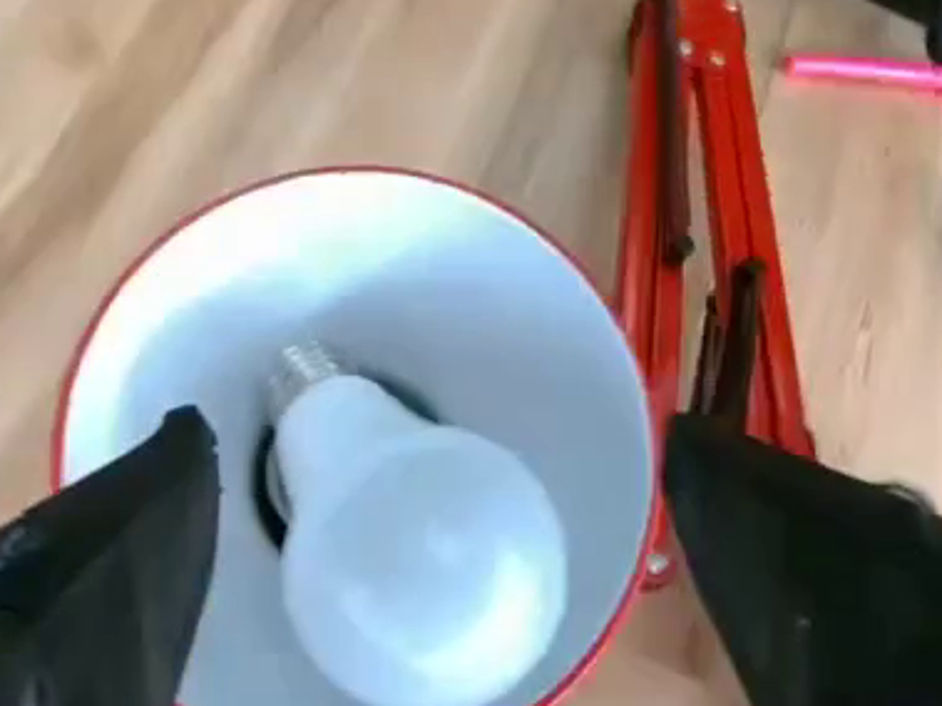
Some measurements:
1. For the gripper to line up with the white lightbulb at <421, 543>, what vertical move in the end effector's frame is needed? Use mm. No need to be exact. Answer in JSON. Use signs: + is down.
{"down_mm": 33}
2. how far ahead along the gripper direction is the white lightbulb at <421, 543>
Use mm. No need to be exact. Answer in JSON.
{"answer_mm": 24}
